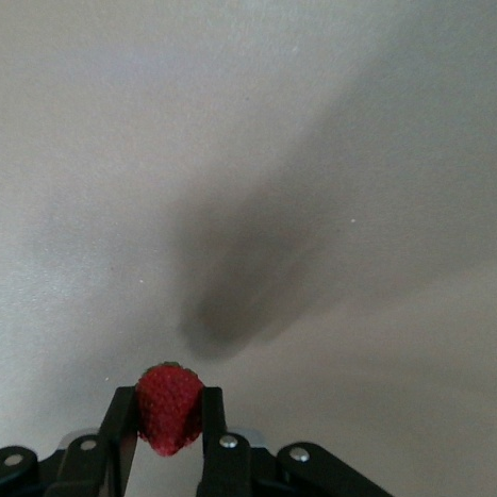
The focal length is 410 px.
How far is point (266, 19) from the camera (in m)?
0.147
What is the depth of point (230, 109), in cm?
15.8
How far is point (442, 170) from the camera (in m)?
0.159
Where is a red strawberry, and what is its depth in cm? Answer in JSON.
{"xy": [168, 391], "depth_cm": 15.4}
